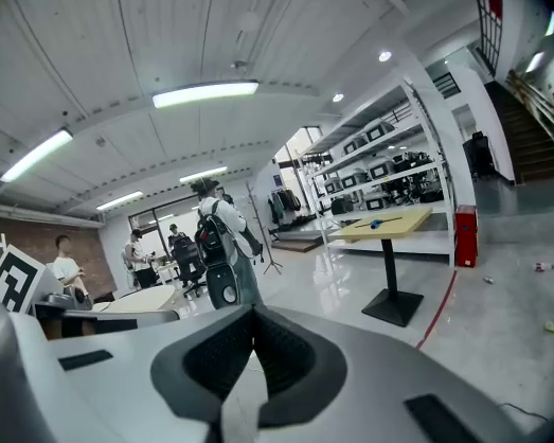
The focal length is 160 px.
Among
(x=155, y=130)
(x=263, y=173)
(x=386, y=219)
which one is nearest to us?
(x=386, y=219)

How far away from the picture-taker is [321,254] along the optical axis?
3022 mm

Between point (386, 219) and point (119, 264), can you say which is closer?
point (386, 219)

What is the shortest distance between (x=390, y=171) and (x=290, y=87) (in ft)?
6.39

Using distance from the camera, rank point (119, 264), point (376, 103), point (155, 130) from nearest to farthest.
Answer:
point (376, 103) < point (155, 130) < point (119, 264)

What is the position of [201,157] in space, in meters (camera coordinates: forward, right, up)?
(3.352, -1.725, 1.526)

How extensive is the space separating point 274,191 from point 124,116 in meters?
5.27

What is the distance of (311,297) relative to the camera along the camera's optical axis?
5.789 feet

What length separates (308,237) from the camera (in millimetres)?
4034

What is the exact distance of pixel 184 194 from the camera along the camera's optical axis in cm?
468.0

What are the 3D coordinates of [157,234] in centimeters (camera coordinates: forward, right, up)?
(436.1, -389.1, -41.3)

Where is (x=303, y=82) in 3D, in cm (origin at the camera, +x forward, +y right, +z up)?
(219.3, 49.7, 229.1)

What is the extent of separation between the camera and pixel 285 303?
179.2 cm

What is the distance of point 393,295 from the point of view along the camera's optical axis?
3.658 feet

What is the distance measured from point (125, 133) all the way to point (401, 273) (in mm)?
4029

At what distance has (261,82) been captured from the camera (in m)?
1.94

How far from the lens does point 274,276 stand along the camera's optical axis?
8.987 feet

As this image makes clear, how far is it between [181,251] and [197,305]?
1002mm

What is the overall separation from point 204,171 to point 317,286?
3428mm

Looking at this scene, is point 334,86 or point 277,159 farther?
point 277,159

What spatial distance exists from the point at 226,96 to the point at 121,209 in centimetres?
472.5

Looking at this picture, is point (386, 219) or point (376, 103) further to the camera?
point (376, 103)

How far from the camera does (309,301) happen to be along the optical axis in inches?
66.75
